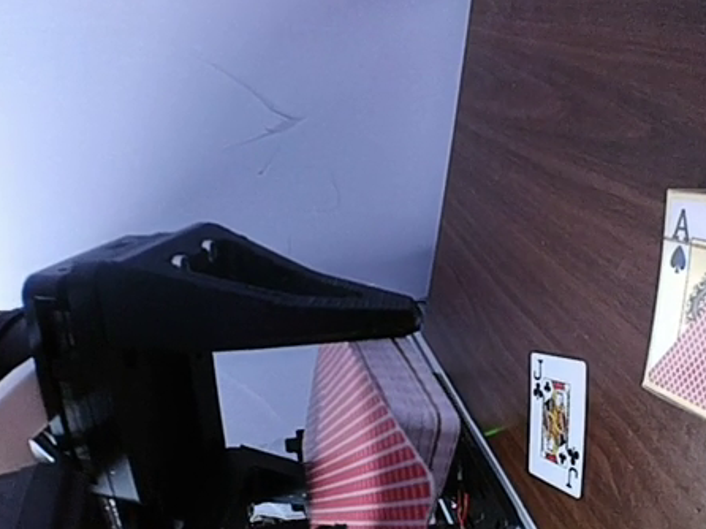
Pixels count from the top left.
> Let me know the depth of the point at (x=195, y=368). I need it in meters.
Approximately 0.174 m.
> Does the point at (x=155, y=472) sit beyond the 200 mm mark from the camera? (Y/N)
N.
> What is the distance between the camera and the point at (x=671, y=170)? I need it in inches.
Approximately 8.8 in.
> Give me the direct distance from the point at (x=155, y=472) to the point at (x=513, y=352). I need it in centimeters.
Approximately 29.6 cm.
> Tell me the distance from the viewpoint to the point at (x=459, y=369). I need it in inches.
Approximately 18.7 in.
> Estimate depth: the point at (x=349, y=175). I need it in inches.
Approximately 21.4 in.
